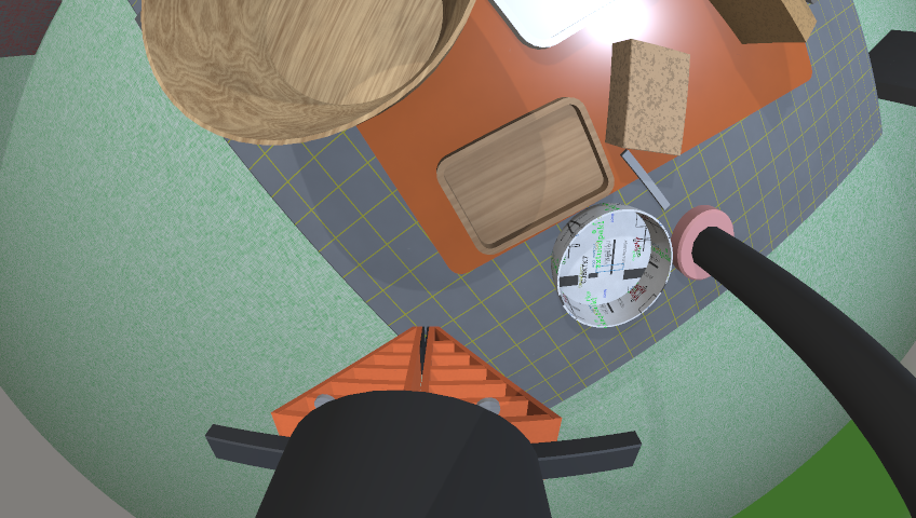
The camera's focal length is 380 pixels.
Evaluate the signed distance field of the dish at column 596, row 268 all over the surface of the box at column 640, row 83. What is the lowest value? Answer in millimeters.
57
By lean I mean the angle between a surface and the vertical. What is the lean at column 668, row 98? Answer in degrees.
90
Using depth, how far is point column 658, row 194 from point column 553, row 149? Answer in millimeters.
131
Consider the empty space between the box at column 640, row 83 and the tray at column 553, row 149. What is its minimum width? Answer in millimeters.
11
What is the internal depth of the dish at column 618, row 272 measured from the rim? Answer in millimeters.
37
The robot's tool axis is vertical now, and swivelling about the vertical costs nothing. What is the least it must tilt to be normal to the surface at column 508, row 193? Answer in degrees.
0
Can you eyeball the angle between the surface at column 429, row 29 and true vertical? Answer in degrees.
90
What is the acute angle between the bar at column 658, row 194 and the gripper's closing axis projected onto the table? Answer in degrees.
42
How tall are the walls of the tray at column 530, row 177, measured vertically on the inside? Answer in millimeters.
13
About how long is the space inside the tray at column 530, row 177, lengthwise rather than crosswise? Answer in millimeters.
138
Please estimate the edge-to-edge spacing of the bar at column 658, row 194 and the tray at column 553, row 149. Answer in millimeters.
22
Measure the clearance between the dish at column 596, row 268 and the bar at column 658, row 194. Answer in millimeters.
23
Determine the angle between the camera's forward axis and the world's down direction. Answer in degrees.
24
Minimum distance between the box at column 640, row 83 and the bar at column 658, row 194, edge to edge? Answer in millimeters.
4
